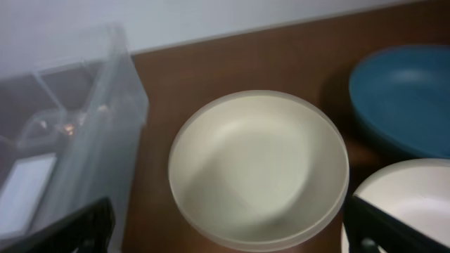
Prompt: Give the horizontal offset in the image from the fingertips to the container near x=74, y=101.
Response: 28.7 cm left

Prompt: Give the horizontal offset in the image from the fingertips to the white label near x=25, y=183.
Response: 30.3 cm left

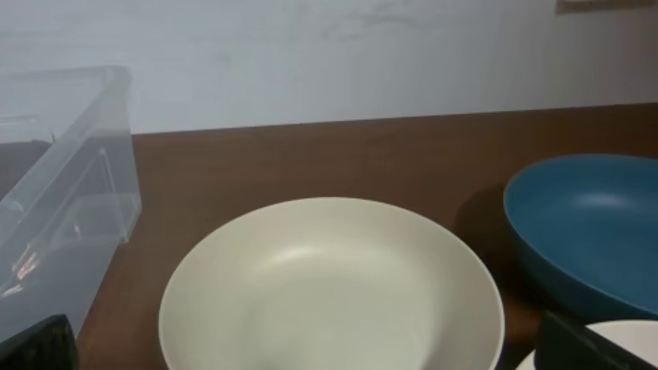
Prompt: Give the horizontal offset in the image from the fingertips to the container near x=28, y=246.
Response: 14.2 cm left

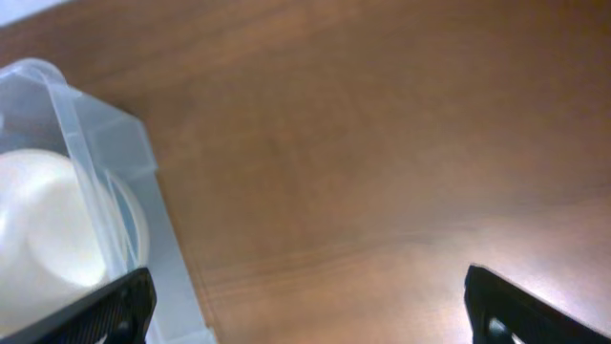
Prompt: Give the horizontal offset in the image from the fingertips to the container near x=34, y=103.
Response: 25.9 cm left

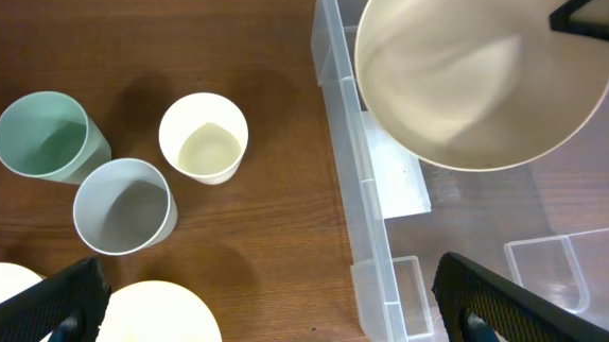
Prompt: Give the horizontal offset in the image from the fingertips to the small cream round cup near x=123, y=203.
Response: 15.2 cm left

